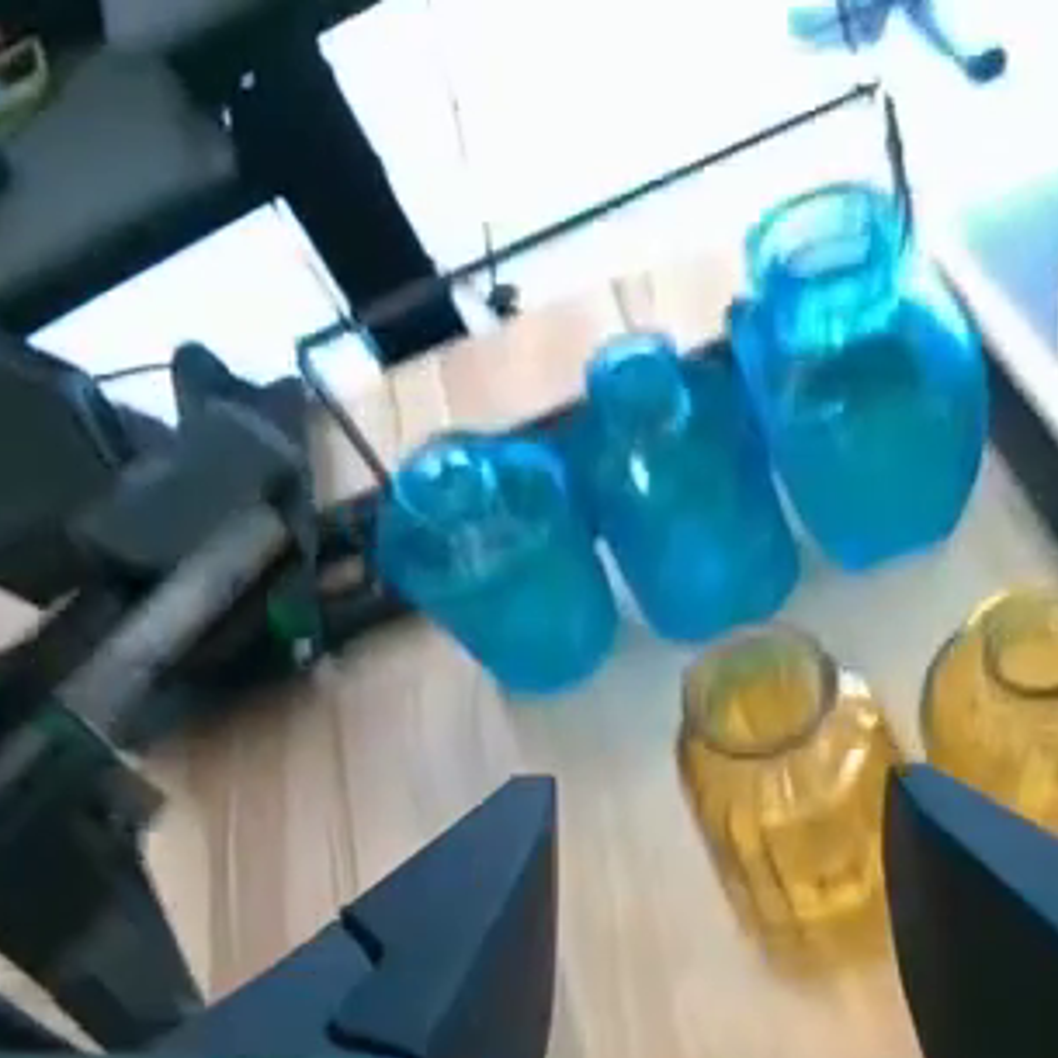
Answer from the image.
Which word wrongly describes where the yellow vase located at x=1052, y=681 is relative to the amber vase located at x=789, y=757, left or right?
Left.

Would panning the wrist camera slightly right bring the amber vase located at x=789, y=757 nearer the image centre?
Yes.

